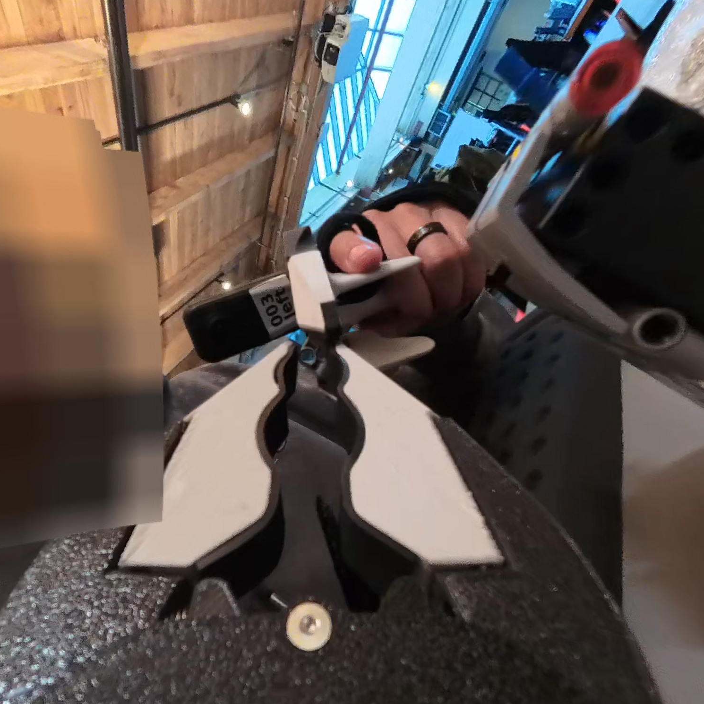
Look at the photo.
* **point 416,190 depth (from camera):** 0.27m
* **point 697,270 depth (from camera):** 0.07m
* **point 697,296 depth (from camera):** 0.07m
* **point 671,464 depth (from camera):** 0.15m
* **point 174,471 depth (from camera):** 0.08m
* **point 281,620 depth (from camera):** 0.05m
